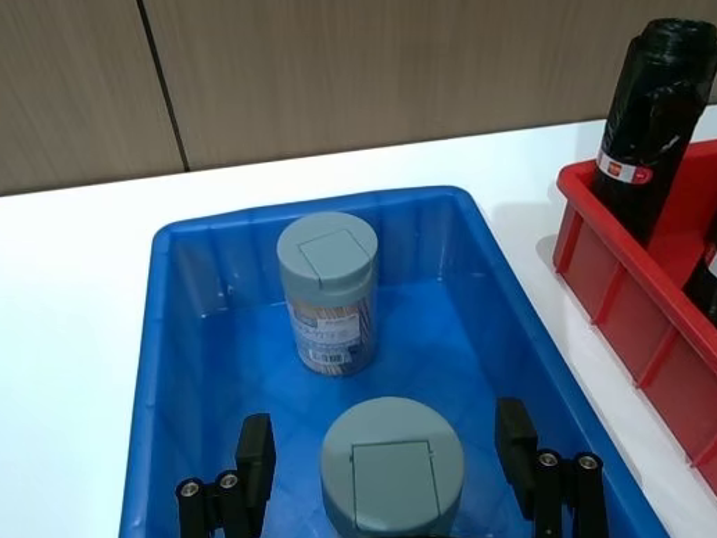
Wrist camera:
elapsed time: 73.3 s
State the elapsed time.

73.3 s

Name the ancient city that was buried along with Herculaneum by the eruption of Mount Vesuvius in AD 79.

The city was Pompeii.

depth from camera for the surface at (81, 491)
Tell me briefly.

Looks like 27.1 centimeters.

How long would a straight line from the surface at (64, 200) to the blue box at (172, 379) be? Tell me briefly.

Roughly 26.4 centimeters.

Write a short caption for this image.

Gripper above containers in a blue bin

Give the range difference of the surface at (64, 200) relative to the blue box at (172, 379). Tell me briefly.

18.8 centimeters, approximately.

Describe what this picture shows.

Two black gripper fingers reach over a blue bin holding two containers with grey-green lids, next to a red bin with dark bottle-like items on a white surface.

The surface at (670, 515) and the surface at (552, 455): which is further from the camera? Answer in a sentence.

It would be the surface at (670, 515).

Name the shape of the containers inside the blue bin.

Cylindrical

